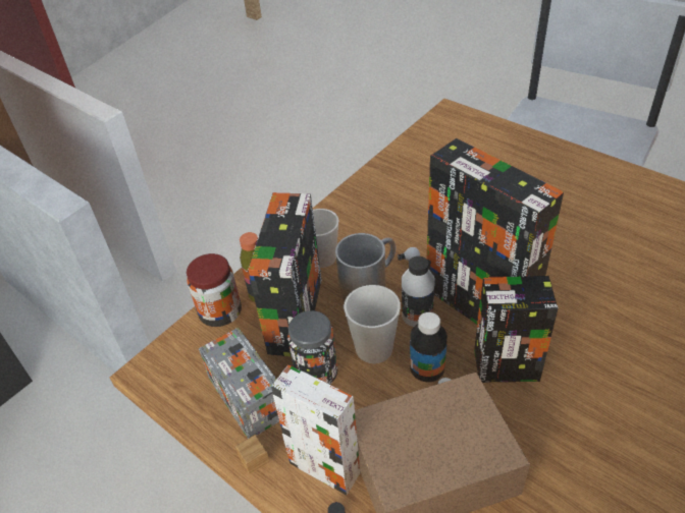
Relative to the camera, the mug @ <362, 255> sits at a depth of 1.176 metres.
From where the picture was taken, the box @ <318, 428> is about 0.827 metres away.
The range from the camera to point <416, 349> is 0.997 metres.
From the lens, the block @ <252, 454> is about 0.936 metres away.
Point <348, 426> has a depth from the camera of 0.828 metres.
The depth offset of point <10, 272> relative to point <280, 363> is 1.287 metres.
